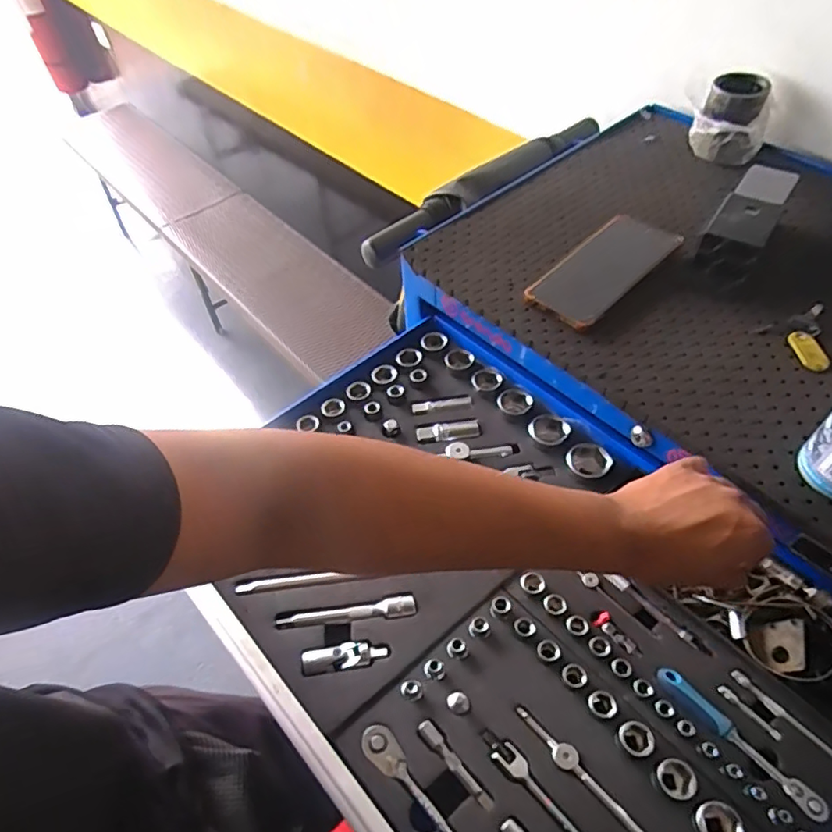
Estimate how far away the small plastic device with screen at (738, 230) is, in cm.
56.9
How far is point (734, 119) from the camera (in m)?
0.636
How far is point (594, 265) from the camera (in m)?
0.568
